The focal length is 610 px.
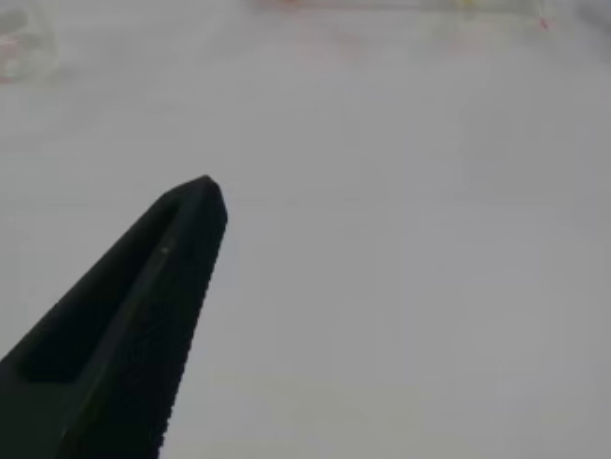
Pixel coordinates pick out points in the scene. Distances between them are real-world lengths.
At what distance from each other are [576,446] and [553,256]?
101mm

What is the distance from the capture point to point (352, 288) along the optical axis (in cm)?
29.2

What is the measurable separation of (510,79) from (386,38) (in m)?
0.108

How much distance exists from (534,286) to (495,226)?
44 millimetres

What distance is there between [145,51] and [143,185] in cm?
16.0

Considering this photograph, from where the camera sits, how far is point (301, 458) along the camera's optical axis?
236mm

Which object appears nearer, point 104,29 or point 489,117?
point 489,117

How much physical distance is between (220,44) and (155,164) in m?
0.147

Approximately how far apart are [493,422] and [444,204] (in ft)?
0.426

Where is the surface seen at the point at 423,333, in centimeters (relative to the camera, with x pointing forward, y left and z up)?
(26.9, -5.3, -4.7)

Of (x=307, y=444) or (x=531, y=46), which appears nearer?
(x=307, y=444)

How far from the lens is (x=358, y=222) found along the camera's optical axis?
0.324 meters

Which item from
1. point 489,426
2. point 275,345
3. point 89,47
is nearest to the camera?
point 489,426

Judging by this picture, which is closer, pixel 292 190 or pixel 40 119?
pixel 292 190

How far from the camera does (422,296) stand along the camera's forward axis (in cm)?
28.4

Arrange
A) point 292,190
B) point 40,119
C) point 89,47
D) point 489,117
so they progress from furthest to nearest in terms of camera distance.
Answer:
point 89,47, point 40,119, point 489,117, point 292,190

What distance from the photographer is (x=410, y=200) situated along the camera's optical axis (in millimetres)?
333

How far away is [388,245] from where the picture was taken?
31.0cm

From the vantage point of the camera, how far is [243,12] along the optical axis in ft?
1.701

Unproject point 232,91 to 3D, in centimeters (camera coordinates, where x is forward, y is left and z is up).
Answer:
(43.1, 4.8, 9.4)

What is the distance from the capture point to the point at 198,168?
0.371m

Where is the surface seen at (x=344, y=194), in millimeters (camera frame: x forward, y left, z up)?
(341, -23, 19)

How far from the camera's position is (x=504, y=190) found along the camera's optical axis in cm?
33.0
